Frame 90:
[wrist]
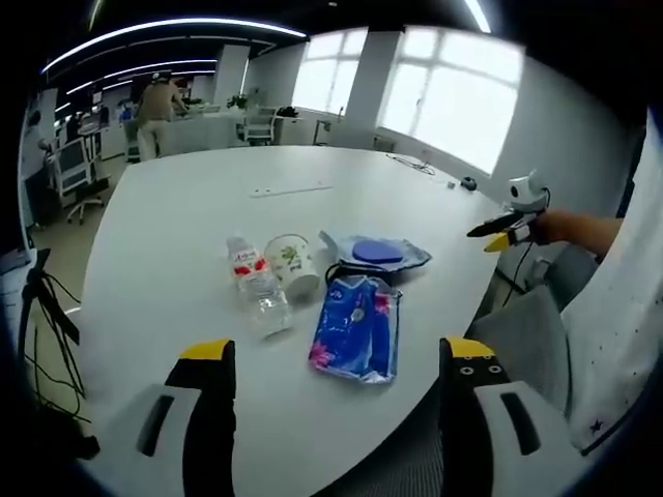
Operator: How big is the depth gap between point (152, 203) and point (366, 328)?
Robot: Behind point (366, 328), at a greater camera distance, sits point (152, 203), by 0.159 metres.
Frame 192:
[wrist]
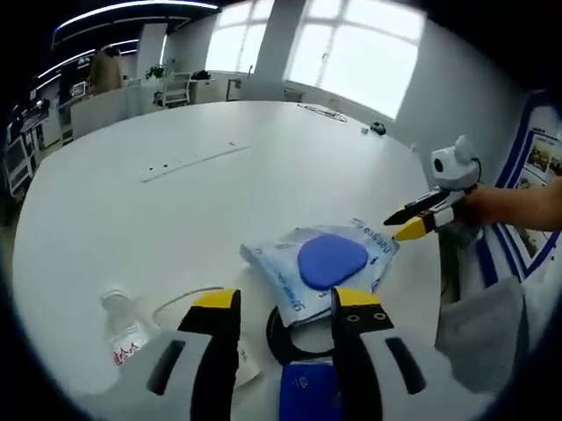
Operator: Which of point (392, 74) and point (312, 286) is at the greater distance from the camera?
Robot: From the camera's viewpoint, the farther of point (392, 74) and point (312, 286) is point (392, 74).
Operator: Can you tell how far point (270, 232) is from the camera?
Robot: From where the picture was taken, point (270, 232) is about 0.267 metres away.
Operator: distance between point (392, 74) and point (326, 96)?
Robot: In the real scene, point (392, 74) and point (326, 96) are separated by 0.980 metres, point to point.
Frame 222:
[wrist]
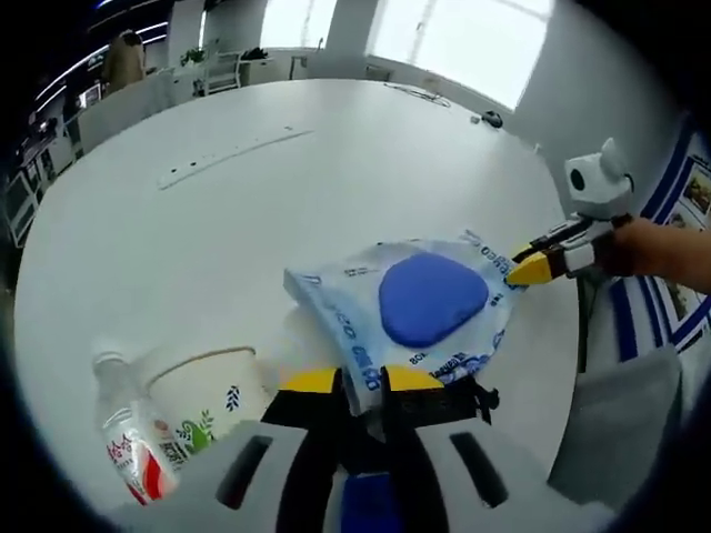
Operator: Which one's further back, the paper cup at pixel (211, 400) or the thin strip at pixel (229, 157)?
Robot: When the paper cup at pixel (211, 400) and the thin strip at pixel (229, 157) are compared by camera distance, the farther is the thin strip.
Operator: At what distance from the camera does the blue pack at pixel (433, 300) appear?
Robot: The scene depth at the blue pack at pixel (433, 300) is 0.168 metres.
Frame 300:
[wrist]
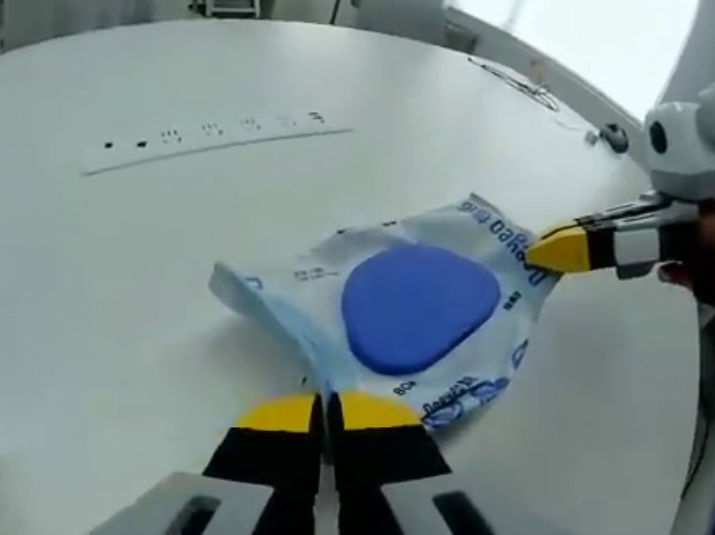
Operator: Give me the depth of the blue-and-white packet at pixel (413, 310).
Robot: The blue-and-white packet at pixel (413, 310) sits 0.170 metres from the camera.
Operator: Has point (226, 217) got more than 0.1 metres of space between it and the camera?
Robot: yes
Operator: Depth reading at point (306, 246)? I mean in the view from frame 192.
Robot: The distance between the camera and point (306, 246) comes out to 0.232 metres.
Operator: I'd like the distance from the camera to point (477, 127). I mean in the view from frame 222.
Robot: Measured from the camera, point (477, 127) is 0.885 metres away.
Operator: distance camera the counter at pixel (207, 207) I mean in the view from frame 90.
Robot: The image puts the counter at pixel (207, 207) at a depth of 0.462 metres.
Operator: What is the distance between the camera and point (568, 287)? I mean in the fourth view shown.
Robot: Point (568, 287) sits 0.305 metres from the camera.
